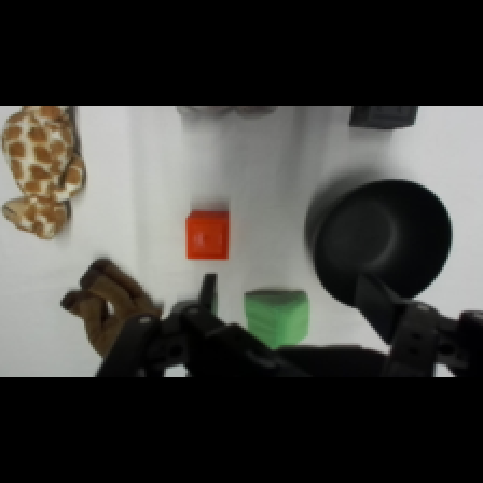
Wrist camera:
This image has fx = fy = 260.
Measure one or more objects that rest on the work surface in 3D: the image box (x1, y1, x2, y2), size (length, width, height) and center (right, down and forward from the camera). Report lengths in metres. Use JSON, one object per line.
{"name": "red block", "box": [188, 211, 229, 261], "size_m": [0.059, 0.052, 0.051], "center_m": [-0.045, -0.013, 0.362]}

